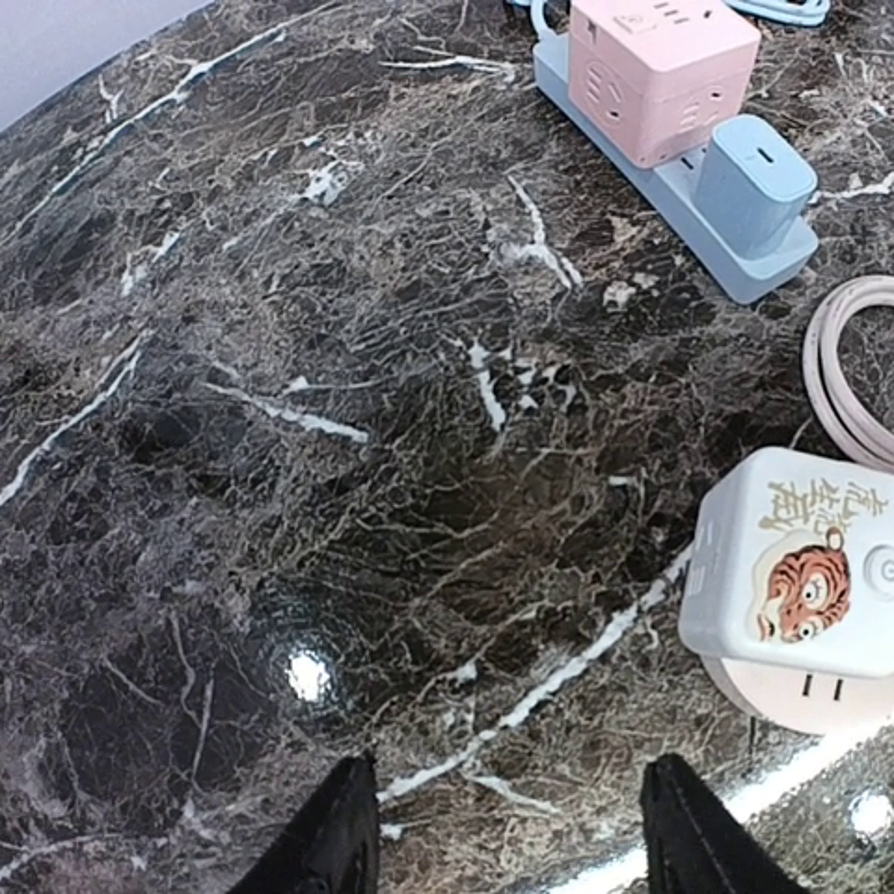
How much more must the gripper move forward for its fingers to be level with the pink plug adapter seen at (x=658, y=66) (mm)? 179 millimeters
The gripper should point straight at the white cube block seen at (x=807, y=548). How far must it move in each in-plane direction (mm)? 75 millimeters to the right, 3 millimeters up
left/right distance from the fingertips to the pink plug adapter seen at (x=658, y=66)
[mm] 53 millimeters to the right
Along the tool's pointing axis, how far past the tip is the white cube block seen at (x=807, y=548) (mm)? 65 millimeters
